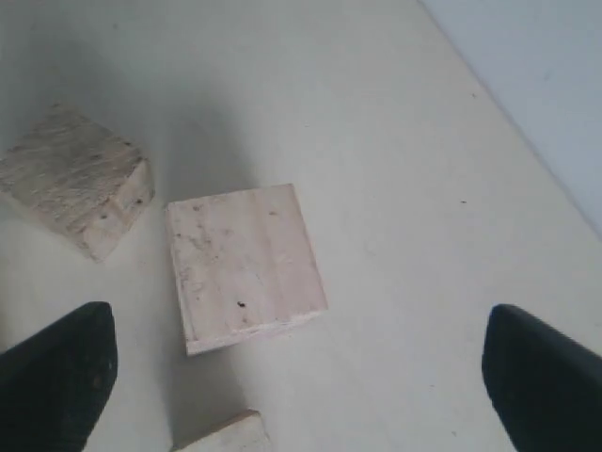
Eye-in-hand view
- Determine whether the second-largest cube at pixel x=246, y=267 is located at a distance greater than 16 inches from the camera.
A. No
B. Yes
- A. No
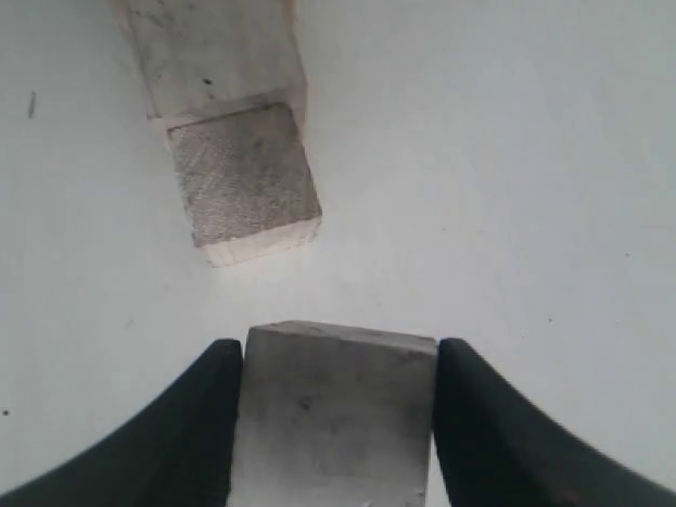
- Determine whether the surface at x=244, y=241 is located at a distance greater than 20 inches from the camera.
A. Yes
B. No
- B. No
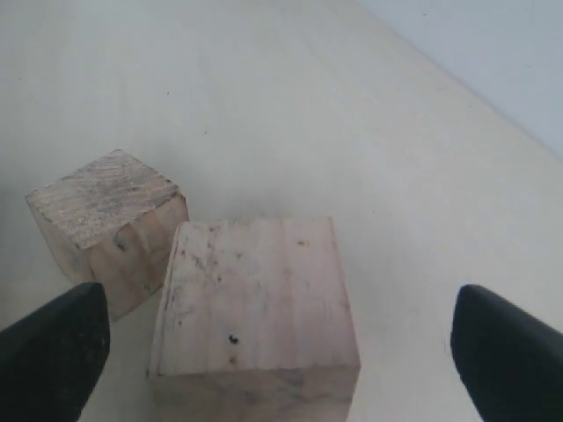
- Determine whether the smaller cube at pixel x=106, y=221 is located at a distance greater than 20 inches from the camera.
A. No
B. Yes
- A. No
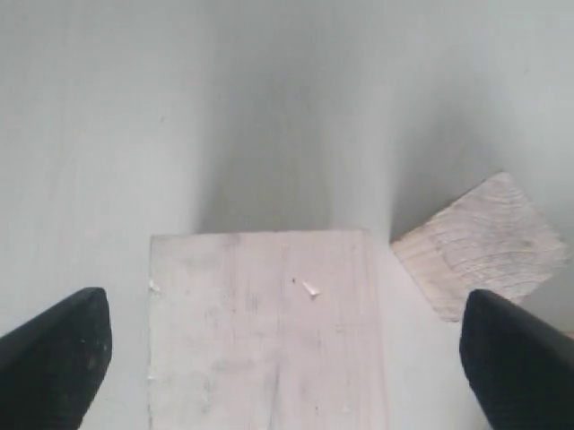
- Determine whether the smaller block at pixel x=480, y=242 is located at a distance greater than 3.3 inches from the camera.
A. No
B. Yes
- B. Yes
